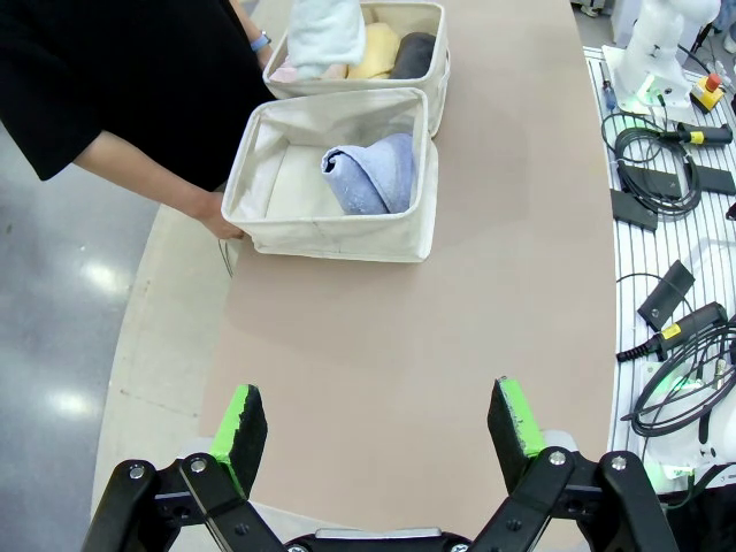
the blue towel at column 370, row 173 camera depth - 50 cm
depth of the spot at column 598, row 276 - 56 cm
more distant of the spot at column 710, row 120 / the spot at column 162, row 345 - the spot at column 162, row 345
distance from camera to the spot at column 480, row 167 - 64 cm
